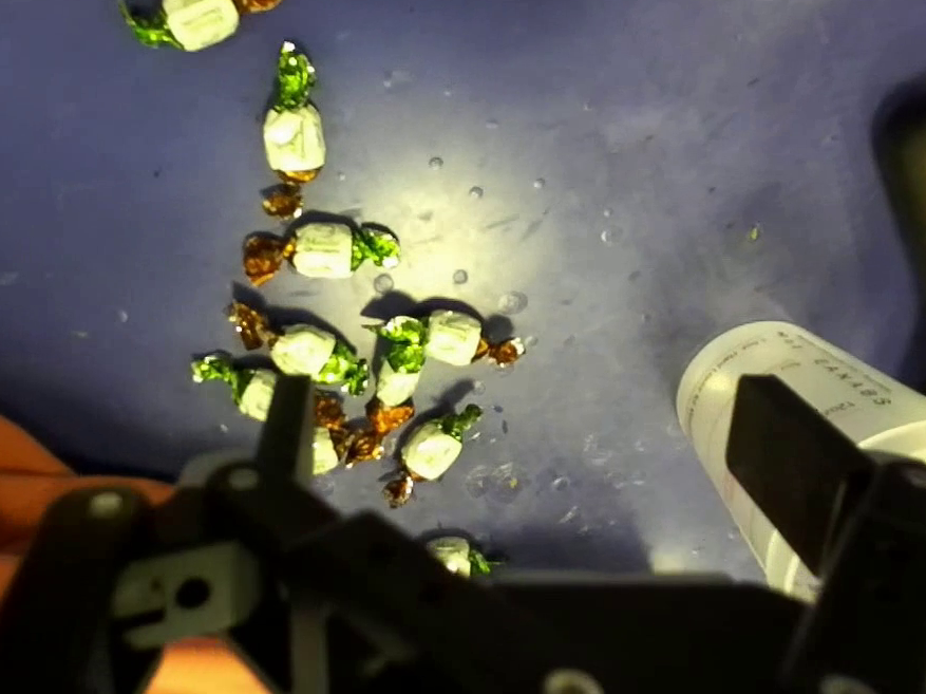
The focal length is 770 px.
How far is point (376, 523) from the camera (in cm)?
9.7
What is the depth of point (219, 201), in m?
0.285
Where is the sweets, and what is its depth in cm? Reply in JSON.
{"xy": [324, 251], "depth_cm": 28.0}
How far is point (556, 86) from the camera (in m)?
0.279
